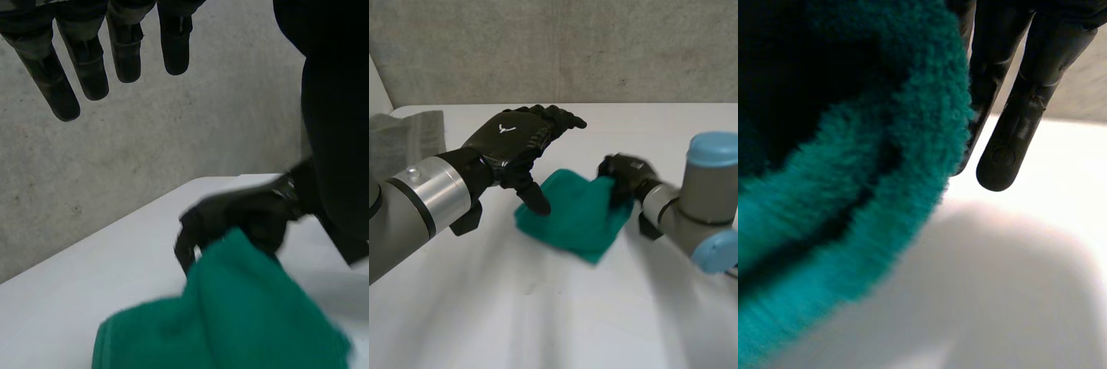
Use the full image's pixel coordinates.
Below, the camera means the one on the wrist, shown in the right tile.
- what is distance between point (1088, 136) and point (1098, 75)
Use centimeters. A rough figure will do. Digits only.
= 15
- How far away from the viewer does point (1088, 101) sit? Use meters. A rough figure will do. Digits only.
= 0.52
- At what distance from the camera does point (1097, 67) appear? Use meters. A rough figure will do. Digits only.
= 0.50
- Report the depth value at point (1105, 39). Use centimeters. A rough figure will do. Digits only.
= 48
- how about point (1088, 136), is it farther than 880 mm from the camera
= No.
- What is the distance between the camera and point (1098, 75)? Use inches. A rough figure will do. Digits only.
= 20
